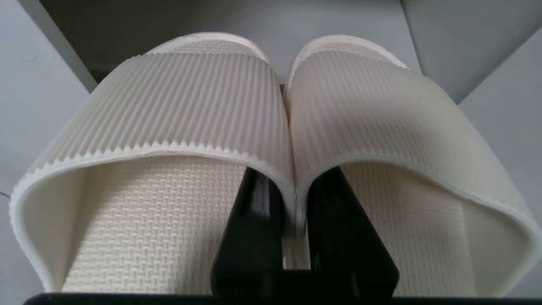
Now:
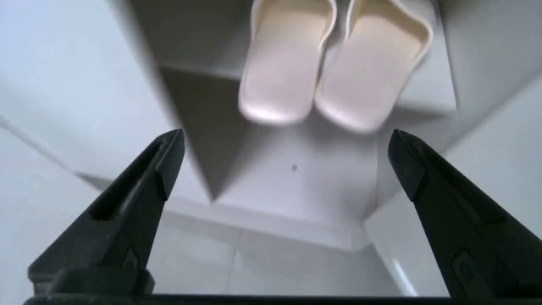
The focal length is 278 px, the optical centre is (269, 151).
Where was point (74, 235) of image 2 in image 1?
on the gripper
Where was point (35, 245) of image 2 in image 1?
out of view
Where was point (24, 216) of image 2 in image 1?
out of view
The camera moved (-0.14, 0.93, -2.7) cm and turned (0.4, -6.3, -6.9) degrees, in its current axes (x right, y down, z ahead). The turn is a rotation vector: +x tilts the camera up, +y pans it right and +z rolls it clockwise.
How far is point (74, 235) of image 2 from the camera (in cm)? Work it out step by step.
Same point in image 1: it moves with the camera, so can't triangulate
Depth ≈ 7.7 cm
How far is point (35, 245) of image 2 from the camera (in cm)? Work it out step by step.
Same point in image 1: out of view, so can't triangulate
Depth ≈ 51.0 cm
